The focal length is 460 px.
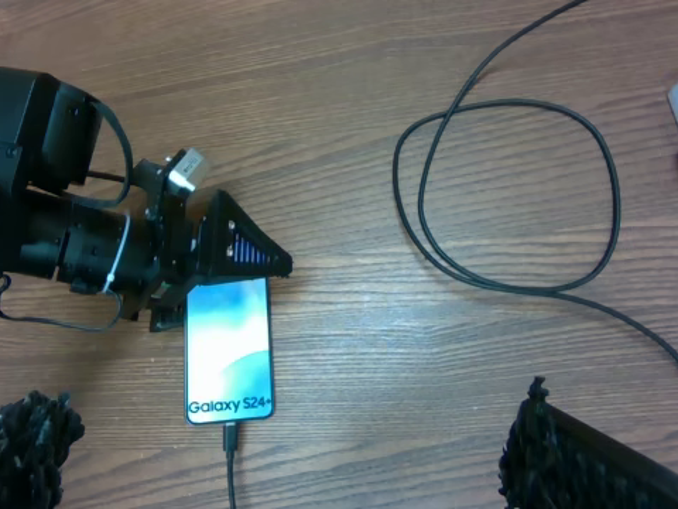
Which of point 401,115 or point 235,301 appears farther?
point 401,115

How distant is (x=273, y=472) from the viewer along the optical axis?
38.5 cm

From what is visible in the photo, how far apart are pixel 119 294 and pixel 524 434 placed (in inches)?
11.65

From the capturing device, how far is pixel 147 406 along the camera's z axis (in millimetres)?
406

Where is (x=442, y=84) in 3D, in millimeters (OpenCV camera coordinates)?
(101, -167, 460)

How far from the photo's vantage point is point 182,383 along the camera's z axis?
1.340ft

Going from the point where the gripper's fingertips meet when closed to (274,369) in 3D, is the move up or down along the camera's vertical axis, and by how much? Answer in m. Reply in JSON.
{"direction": "down", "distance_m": 0.068}

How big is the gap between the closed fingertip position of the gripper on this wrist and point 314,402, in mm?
316

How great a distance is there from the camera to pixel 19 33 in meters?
0.533

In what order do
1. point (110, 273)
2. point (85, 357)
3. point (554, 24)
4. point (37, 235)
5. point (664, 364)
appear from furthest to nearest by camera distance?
point (554, 24) → point (85, 357) → point (664, 364) → point (110, 273) → point (37, 235)

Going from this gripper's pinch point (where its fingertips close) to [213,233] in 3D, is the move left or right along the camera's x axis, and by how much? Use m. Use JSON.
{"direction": "left", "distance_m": 0.073}

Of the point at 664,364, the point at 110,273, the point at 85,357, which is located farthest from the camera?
the point at 85,357

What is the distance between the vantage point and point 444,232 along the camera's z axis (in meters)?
0.424

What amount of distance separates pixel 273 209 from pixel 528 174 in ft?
0.776

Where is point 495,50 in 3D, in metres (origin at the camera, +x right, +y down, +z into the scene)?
(0.152, -0.200, 0.464)

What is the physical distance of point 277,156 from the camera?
0.458 metres

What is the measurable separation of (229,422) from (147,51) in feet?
1.365

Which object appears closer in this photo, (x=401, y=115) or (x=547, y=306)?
(x=547, y=306)

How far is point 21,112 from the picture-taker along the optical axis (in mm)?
251

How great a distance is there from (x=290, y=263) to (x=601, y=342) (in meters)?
0.260

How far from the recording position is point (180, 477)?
389mm

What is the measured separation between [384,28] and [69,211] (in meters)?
0.364

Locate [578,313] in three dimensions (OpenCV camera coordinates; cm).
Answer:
(19.6, 4.8, 39.9)

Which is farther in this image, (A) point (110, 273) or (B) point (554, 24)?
(B) point (554, 24)

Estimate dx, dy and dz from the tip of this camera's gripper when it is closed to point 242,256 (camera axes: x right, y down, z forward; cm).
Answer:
(-5.9, -3.3, 22.7)

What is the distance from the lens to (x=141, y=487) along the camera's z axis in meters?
0.390

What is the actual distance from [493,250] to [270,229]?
0.203m
